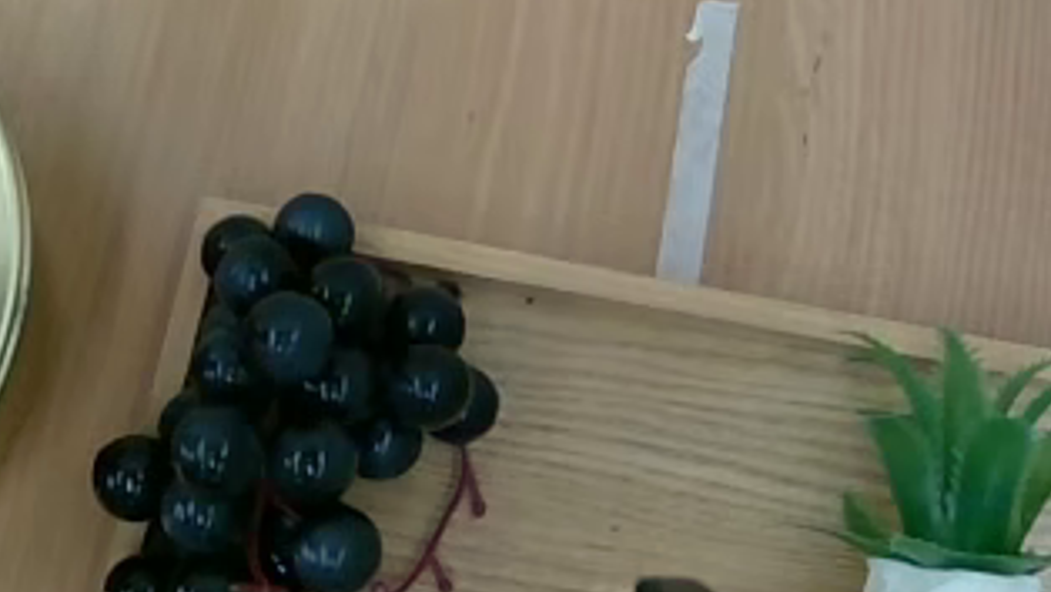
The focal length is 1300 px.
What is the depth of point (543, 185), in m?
0.375
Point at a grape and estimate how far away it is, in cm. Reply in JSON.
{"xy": [128, 479], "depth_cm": 31.2}
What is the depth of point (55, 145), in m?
0.392
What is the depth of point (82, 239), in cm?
38.3
